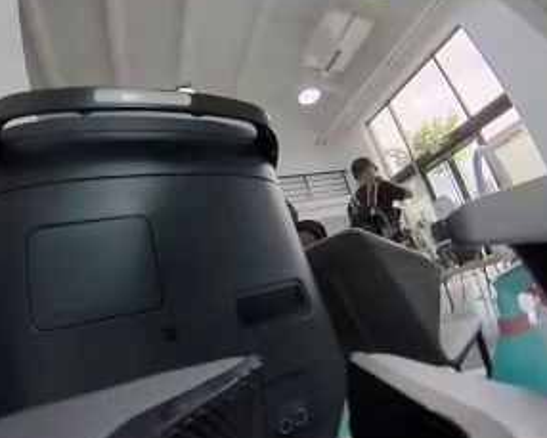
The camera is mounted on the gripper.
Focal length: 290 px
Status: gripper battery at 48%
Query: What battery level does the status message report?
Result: 48%
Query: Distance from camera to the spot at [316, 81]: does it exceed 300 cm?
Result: Yes
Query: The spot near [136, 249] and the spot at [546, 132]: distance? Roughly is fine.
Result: 493 cm
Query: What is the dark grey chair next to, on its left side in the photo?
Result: The chair is next to a large black machine-like object with a rounded top.
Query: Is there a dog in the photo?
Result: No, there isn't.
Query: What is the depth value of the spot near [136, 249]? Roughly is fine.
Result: 34 cm
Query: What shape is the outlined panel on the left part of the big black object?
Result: A rounded square
